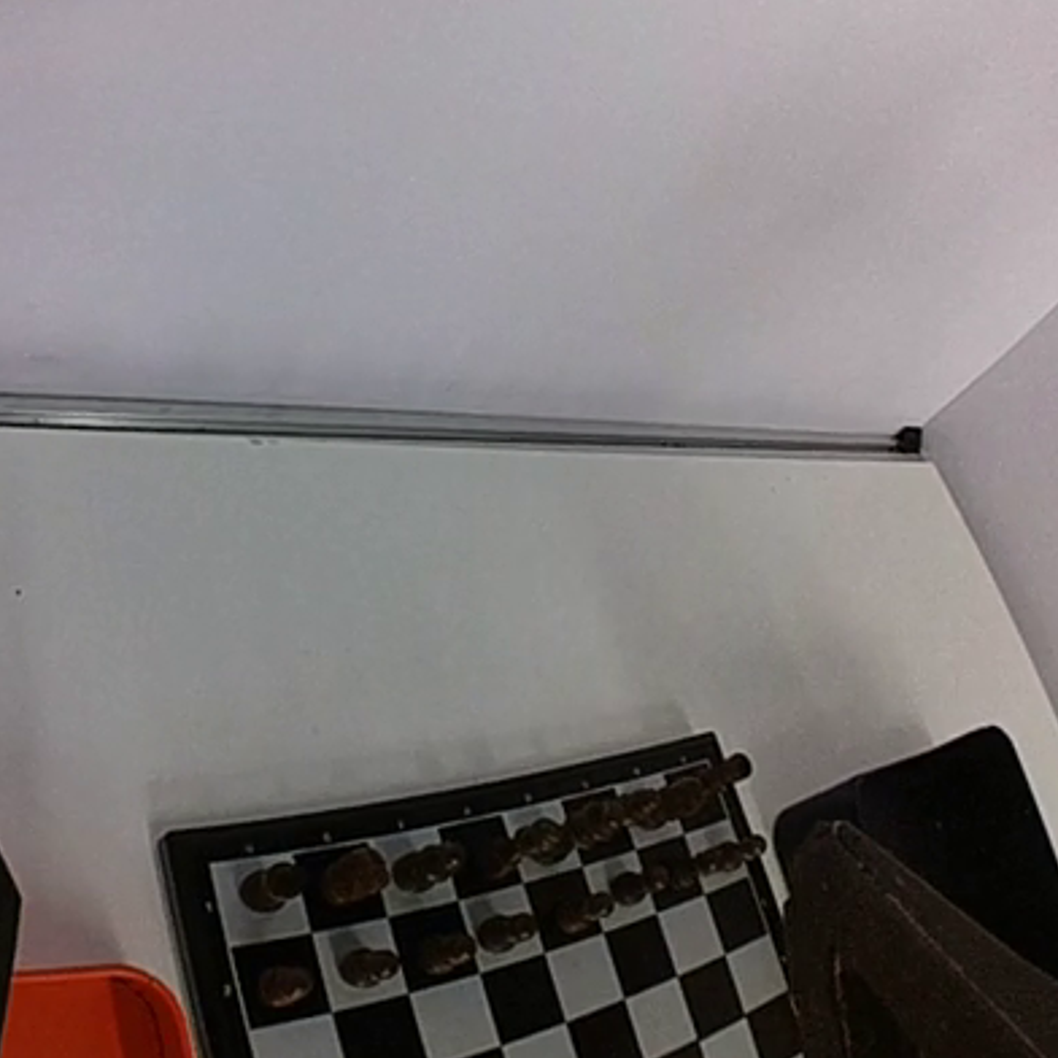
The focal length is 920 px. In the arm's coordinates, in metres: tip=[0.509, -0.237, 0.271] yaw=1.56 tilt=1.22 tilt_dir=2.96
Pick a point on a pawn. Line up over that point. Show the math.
Pawn: at (365, 967)
Going straight down, the gripper lands at: (89, 1020)
Error right in the picture ≈ 0.093 m
Error up in the picture ≈ 0.029 m
Picture right, in the arm's axes = (cos(yaw), sin(yaw)) = (cos(1.56), sin(1.56)) = (0.011, 1.000)
Picture up, in the arm's axes = (-sin(yaw), cos(yaw)) = (-1.000, 0.011)
Move = error right × picture right + error up × picture up = 0.093 × (0.011, 1.000) + 0.029 × (-1.000, 0.011) = (-0.028, 0.093) m
Target = tip + move = (0.509, -0.237) + (-0.028, 0.093) = (0.481, -0.144) m
Distance to move = √((-0.028)² + 0.093²) = 0.097 m
Lined up already (within 0.02 m)? 0.097 ≥ 0.02, so no
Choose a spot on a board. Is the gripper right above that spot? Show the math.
Board: at (673, 994)
Going straight down, the gripper lands at: (89, 1020)
Error right in the picture ≈ 0.244 m
Error up in the picture ≈ 0.021 m
Picture right, in the arm's axes = (cos(yaw), sin(yaw)) = (cos(1.56), sin(1.56)) = (0.011, 1.000)
Picture up, in the arm's axes = (-sin(yaw), cos(yaw)) = (-1.000, 0.011)
Move = error right × picture right + error up × picture up = 0.244 × (0.011, 1.000) + 0.021 × (-1.000, 0.011) = (-0.018, 0.244) m
Target = tip + move = (0.509, -0.237) + (-0.018, 0.244) = (0.491, 0.007) m
Distance to move = √((-0.018)² + 0.244²) = 0.245 m
Lined up (within 0.02 m)? 0.245 ≥ 0.02, so no
